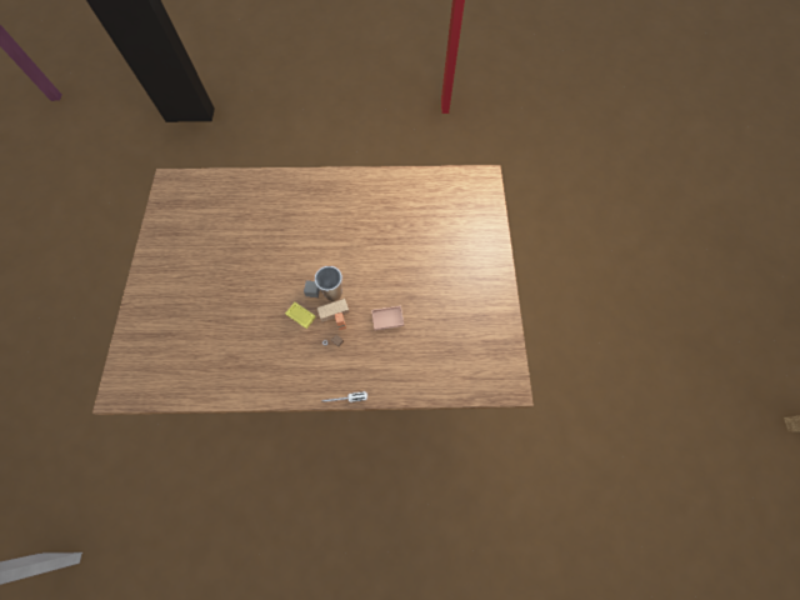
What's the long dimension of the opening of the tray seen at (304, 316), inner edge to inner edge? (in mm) About 66 mm.
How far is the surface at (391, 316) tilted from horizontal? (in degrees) About 1°.
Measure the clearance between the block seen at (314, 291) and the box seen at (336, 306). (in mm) About 41 mm.
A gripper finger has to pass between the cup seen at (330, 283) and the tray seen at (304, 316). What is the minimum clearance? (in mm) About 62 mm.
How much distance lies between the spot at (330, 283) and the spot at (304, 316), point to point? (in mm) About 124 mm.
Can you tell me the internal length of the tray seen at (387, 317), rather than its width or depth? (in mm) About 82 mm.
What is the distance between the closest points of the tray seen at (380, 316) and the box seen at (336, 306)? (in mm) About 65 mm.
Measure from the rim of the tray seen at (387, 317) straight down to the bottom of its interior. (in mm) About 13 mm.
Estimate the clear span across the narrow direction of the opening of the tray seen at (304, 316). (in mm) About 32 mm.
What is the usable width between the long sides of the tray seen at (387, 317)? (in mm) About 54 mm.
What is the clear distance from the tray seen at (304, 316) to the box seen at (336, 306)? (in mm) About 12 mm.
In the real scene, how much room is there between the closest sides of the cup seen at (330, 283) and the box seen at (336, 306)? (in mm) About 12 mm.
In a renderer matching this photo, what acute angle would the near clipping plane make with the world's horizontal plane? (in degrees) About 23°.
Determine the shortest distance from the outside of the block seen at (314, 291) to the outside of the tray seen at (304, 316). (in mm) About 34 mm.
